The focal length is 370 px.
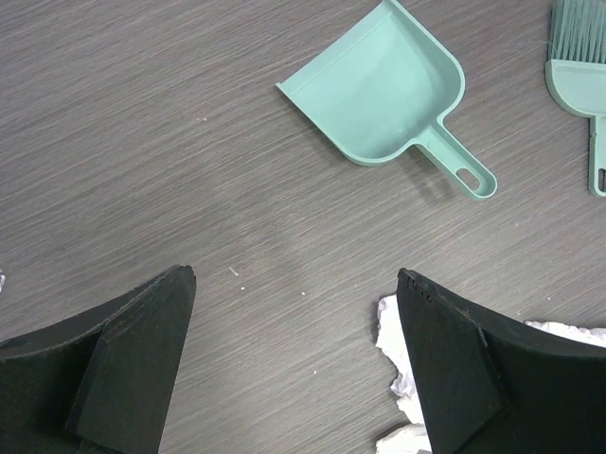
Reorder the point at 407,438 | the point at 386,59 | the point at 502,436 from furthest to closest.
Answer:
the point at 386,59, the point at 407,438, the point at 502,436

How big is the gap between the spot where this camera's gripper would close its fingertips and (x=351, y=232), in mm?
207

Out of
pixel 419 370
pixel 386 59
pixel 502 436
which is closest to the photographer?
pixel 502 436

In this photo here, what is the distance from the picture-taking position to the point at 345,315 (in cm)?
34.5

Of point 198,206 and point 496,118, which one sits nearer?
point 198,206

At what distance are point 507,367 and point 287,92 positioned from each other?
1.062ft

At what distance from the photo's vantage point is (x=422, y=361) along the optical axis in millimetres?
118

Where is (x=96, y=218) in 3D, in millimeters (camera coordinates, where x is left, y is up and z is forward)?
(189, 9, 335)

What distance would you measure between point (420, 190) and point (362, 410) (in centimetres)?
21.3

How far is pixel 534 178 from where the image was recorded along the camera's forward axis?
364mm

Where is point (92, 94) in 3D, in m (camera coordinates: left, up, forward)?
(0.196, 0.125, 0.340)

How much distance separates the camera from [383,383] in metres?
0.344

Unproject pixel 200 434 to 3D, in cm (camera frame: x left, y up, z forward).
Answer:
(9.3, -18.5, 33.1)

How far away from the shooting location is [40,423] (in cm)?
6.3

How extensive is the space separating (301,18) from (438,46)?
0.133 metres

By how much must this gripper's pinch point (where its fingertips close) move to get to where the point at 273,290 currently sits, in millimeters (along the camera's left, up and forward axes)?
(25, -39, 193)

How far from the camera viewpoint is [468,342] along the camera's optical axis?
0.087 meters

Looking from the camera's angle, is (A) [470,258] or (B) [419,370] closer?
(B) [419,370]

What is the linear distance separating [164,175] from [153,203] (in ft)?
0.091

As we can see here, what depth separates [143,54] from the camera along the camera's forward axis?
345 mm

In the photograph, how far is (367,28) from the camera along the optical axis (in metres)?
0.360

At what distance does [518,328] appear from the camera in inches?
3.36

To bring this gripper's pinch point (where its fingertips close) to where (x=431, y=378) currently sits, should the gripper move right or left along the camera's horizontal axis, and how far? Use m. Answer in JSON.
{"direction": "right", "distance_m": 0.042}

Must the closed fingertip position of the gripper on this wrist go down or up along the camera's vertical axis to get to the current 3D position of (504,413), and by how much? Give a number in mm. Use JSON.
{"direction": "down", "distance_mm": 18}

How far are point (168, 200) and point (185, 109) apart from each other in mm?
87

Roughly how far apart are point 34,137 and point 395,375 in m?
0.397

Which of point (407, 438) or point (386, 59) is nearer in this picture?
point (407, 438)
